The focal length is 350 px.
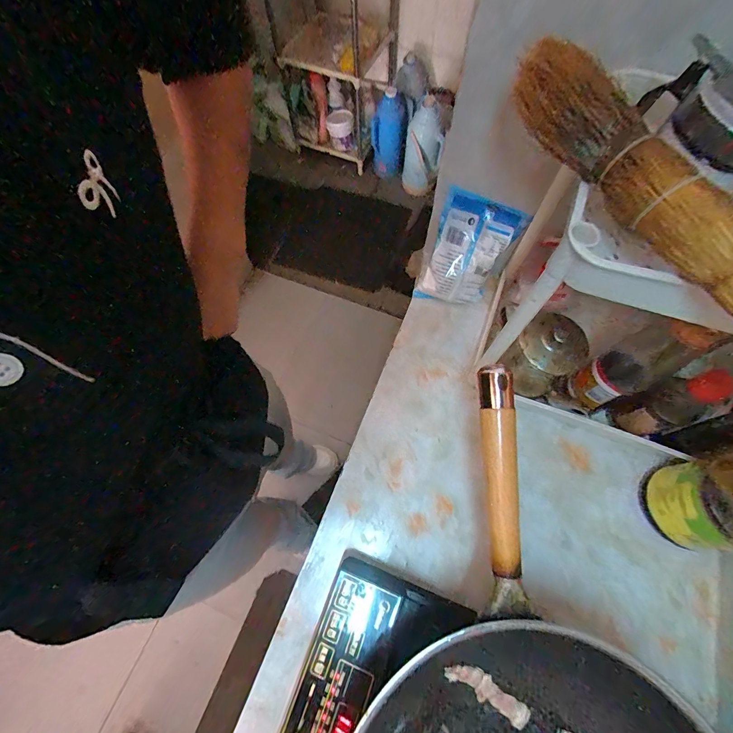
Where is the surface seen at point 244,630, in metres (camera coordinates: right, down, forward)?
(-0.338, 0.730, 0.982)

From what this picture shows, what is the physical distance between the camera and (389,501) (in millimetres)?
470

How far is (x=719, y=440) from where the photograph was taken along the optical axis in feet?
1.358

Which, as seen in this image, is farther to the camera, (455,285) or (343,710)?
(455,285)

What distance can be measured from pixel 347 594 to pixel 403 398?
0.828 ft

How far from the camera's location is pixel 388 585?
393 millimetres

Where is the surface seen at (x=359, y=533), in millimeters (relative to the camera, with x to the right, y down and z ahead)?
(-8, 216, 459)

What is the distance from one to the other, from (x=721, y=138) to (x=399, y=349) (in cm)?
38.5

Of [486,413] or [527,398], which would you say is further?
[527,398]

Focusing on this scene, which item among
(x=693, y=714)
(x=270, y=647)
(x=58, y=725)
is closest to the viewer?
(x=693, y=714)

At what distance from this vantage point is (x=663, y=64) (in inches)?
12.16

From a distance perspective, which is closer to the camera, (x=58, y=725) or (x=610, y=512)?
(x=610, y=512)

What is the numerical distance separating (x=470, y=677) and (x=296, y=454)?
802mm

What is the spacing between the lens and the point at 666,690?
28.0 centimetres

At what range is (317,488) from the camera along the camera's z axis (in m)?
1.135

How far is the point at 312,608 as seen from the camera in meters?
0.429

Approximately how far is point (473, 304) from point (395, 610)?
1.391 ft

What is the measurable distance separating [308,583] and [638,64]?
630 millimetres

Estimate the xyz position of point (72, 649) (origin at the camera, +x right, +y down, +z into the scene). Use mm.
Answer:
(-875, 840, 1055)

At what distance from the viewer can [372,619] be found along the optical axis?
0.378m

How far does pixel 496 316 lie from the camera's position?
1.894 feet

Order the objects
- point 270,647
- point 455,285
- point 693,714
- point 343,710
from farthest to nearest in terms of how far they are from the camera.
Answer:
point 455,285
point 270,647
point 343,710
point 693,714

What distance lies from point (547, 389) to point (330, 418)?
0.892 m
